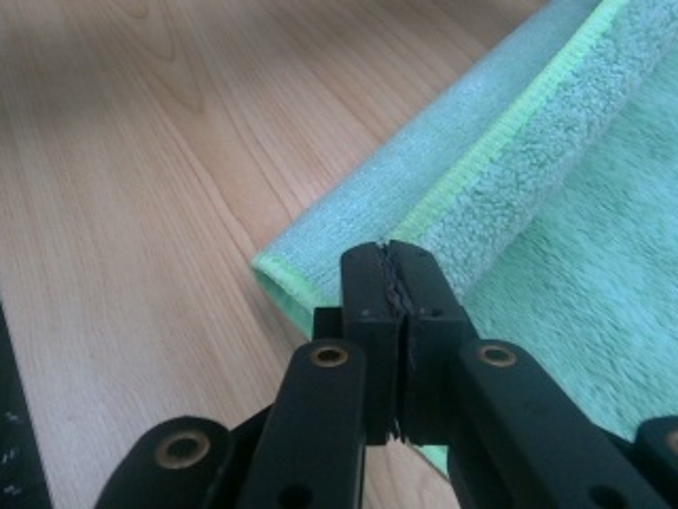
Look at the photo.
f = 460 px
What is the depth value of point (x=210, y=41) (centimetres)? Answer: Maybe 22.8cm.
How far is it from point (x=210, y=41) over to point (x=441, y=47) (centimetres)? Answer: They're about 11.3cm apart.
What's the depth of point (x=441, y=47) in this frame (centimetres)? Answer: Approximately 21.6cm.
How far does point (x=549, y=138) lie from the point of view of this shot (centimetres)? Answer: Roughly 15.5cm from the viewpoint.
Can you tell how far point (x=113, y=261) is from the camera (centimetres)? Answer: Estimated at 17.3cm.
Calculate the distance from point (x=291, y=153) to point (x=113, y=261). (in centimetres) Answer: About 8.1cm apart.
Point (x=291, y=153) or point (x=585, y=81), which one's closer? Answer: Point (x=585, y=81) is closer.
